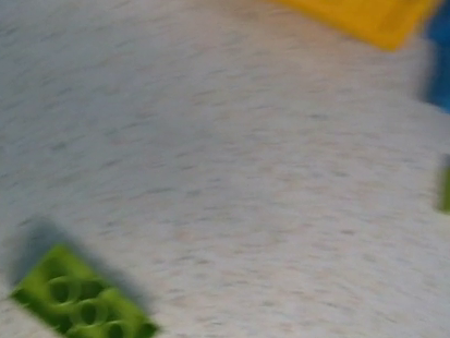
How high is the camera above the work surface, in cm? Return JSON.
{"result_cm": 22.1}

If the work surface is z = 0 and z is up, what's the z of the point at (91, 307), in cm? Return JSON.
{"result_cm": 2.0}

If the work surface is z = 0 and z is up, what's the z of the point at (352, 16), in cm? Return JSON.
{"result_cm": 3.3}

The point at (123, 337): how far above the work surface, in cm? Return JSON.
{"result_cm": 2.1}

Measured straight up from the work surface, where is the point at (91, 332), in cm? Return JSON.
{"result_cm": 2.0}

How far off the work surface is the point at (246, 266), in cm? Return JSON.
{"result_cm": 0.0}

